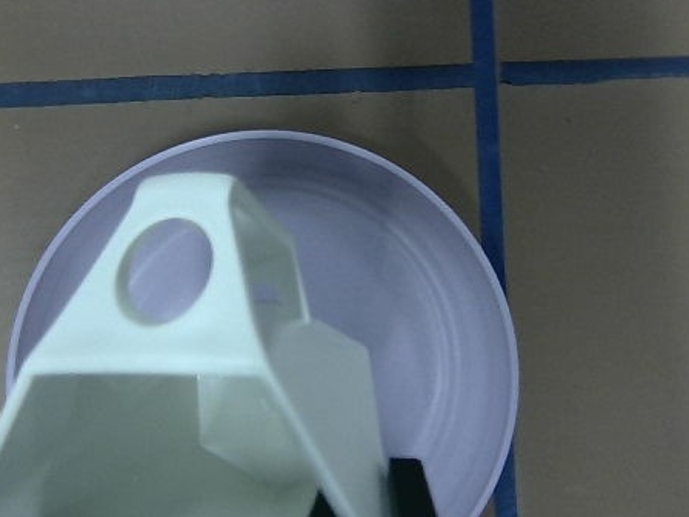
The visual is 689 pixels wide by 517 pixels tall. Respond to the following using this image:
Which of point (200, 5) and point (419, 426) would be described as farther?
point (419, 426)

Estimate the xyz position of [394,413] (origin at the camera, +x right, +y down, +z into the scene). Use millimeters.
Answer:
(21, 66, 306)

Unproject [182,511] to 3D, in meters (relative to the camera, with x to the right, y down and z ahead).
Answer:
(-0.048, 0.075, 0.212)

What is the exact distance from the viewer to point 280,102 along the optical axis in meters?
0.29

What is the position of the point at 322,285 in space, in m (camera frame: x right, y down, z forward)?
(-0.009, 0.011, 0.298)

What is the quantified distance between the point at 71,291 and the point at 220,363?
0.16 meters

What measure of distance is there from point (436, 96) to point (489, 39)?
0.03 metres

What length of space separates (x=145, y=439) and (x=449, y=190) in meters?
0.16

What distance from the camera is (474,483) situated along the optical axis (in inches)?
11.75

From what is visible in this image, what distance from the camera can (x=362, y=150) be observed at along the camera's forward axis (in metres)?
0.28

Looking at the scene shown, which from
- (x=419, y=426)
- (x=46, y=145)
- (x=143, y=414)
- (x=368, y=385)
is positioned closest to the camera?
(x=143, y=414)

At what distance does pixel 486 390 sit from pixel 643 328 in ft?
0.26

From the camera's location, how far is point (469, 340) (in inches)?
11.79

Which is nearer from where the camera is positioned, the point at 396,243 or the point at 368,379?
the point at 368,379

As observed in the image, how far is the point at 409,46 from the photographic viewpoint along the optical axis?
0.30 meters

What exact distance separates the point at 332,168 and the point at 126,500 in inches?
5.77

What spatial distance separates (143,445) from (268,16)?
0.18 metres

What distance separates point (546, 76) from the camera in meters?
0.30

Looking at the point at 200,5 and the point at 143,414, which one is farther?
the point at 200,5

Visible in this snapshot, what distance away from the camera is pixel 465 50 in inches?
11.81

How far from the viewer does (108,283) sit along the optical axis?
0.15 m

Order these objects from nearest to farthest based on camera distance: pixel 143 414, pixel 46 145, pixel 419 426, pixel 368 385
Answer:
pixel 143 414 < pixel 368 385 < pixel 46 145 < pixel 419 426

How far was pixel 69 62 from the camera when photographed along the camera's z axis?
28.2cm
